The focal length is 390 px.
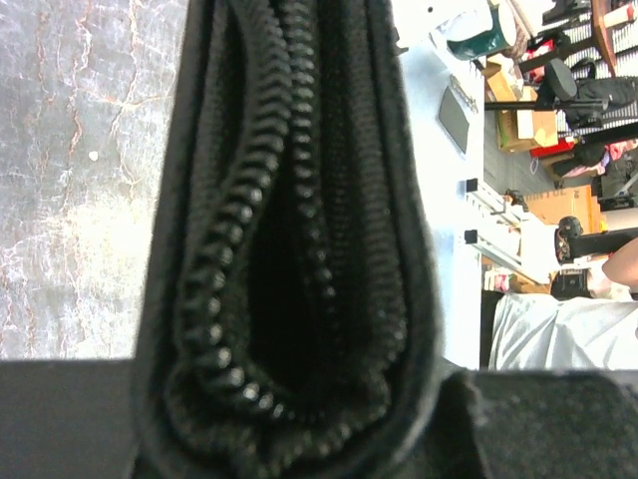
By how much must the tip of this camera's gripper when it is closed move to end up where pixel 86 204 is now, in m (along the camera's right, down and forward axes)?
(-0.192, -0.049, 0.165)

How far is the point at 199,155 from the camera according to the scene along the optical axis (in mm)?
64

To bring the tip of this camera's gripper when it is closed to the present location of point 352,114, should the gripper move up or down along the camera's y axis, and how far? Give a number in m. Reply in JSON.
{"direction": "up", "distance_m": 0.042}

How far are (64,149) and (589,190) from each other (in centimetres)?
368.2

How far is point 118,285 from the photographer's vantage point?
1.070 feet

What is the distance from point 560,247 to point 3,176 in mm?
1032

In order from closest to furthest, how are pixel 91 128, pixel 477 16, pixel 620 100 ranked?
pixel 91 128 → pixel 477 16 → pixel 620 100

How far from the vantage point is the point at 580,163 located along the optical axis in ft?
12.579

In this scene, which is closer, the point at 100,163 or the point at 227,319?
the point at 227,319

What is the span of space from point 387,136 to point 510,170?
11.623ft

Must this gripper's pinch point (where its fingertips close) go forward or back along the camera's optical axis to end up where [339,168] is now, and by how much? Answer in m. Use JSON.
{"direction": "back", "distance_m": 0.079}

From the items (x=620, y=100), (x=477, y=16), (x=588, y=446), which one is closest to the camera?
(x=588, y=446)

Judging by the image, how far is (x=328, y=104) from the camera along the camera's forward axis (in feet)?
0.238

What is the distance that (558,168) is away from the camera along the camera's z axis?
3.947 metres

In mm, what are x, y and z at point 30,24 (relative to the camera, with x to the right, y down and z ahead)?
(-227, -167, 299)

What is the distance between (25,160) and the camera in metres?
0.288

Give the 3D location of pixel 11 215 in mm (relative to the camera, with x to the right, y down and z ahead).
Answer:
(-227, -19, 279)

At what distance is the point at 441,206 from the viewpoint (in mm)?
735

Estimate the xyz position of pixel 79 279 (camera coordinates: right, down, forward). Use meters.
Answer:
(-0.194, 0.031, 0.306)

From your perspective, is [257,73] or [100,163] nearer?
[257,73]

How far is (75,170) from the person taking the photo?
311mm

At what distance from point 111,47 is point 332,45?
0.352 meters

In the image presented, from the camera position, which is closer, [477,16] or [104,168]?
[104,168]

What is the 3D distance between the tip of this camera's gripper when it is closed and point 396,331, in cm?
9.1

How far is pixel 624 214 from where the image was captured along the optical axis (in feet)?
11.527

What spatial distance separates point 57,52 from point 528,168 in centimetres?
390.6

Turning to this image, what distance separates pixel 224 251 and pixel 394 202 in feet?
0.094
